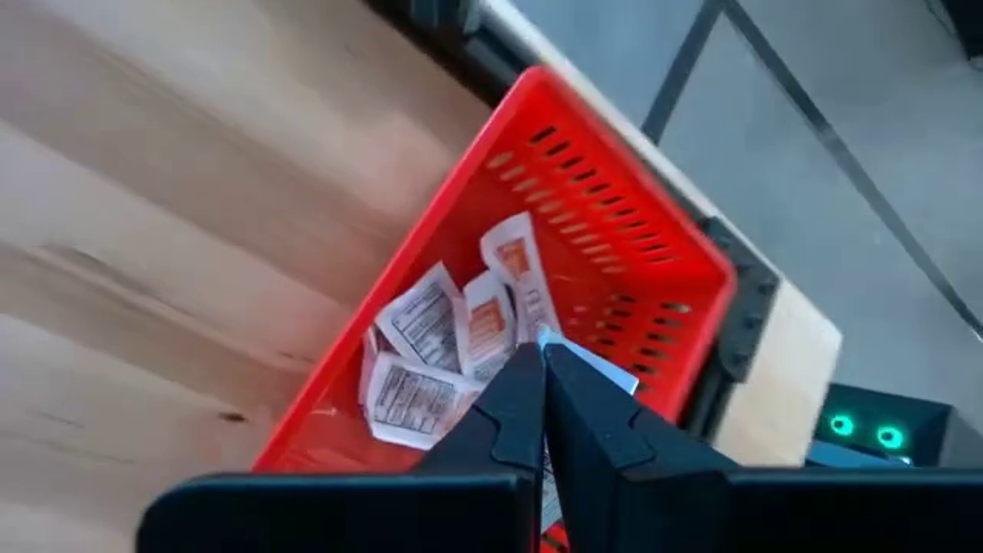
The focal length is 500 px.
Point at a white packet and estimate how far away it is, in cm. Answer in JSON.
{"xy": [415, 321], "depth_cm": 18.0}
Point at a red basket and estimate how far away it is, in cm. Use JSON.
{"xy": [639, 277], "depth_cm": 21.0}
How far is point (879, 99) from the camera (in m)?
1.711
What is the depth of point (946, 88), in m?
1.933
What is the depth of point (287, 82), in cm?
16.3
